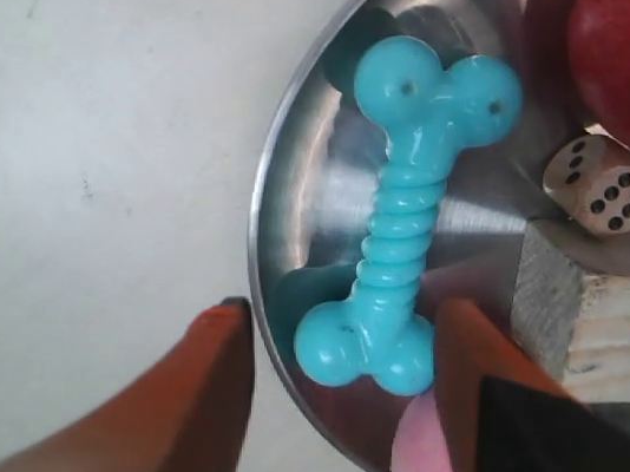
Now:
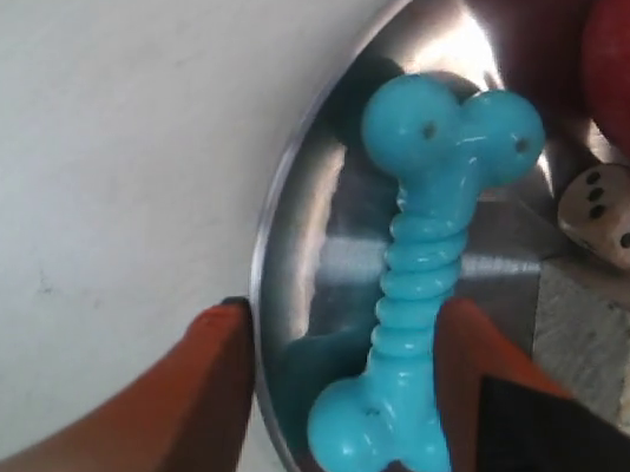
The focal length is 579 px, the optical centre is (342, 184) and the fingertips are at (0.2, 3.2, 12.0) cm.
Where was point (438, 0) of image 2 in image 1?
out of view
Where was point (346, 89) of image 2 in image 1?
[342, 44]
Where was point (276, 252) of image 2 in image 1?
[274, 185]
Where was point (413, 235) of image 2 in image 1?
[395, 181]
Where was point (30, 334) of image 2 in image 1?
[73, 231]
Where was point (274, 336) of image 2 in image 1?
[271, 263]
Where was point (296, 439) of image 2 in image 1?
[286, 349]
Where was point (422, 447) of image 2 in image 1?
[390, 366]
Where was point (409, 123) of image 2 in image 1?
[392, 80]
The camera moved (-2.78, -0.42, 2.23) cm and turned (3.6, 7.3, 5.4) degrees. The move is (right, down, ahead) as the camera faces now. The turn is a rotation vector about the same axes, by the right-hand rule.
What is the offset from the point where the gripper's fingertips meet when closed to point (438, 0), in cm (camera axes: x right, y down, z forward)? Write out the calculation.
In image 1: out of view, so can't triangulate
Depth ≈ 17.1 cm
Right of the camera = (x − centre x) × depth / focal length = (438 − 342) × 17.1 / 579 = 2.8 cm
Down from the camera = (y − centre y) × depth / focal length = (0 − 184) × 17.1 / 579 = -5.4 cm
From the fingertips = (right, down, depth) − fingertips = (2.8, -5.4, 17.1) − (0.2, 3.2, 12.0) = (2.6, -8.6, 5.1) cm
Between the fingers? no
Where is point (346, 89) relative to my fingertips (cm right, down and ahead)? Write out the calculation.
In image 1: (342, 44)
Lens distortion: small
Without the rotation = (342, 44) rotated by (-3.6, -7.3, -5.4) degrees = (257, 85)
Disparity in x = 257 − 346 = -89 px
Pixels from centre = 257 − 342 = -85 px
Depth = (focal length × move right − pixels from centre × move ahead) / disparity = (579 × (-2.78) − (-85) × 2.23) / (-89) = (-1609.62 − (-189.55)) / (-89) = -1420.07 / (-89) = 16.0 cm
Right of the camera = (x − centre x) × depth / focal length = (346 − 342) × 16.0 / 579 = 0.1 cm
Down from the camera = (y − centre y) × depth / focal length = (89 − 184) × 16.0 / 579 = -2.6 cm
From the fingertips = (right, down, depth) − fingertips = (0.1, -2.6, 16.0) − (0.2, 3.2, 12.0) = (-0.1, -5.8, 4.0) cm
Between the fingers? no
